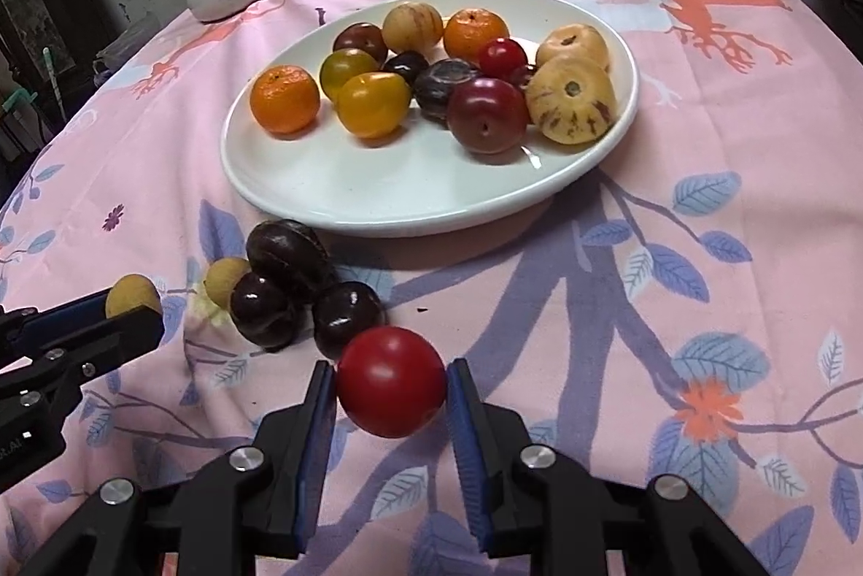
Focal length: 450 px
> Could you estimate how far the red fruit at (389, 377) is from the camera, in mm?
Approx. 114 millimeters
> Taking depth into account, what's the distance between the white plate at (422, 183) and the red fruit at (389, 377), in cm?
Approx. 13.5 centimeters
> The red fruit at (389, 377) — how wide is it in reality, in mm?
Approx. 31 millimeters
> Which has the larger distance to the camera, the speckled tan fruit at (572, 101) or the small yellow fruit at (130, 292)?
The speckled tan fruit
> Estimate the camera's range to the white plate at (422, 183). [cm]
Approx. 22.8 centimeters
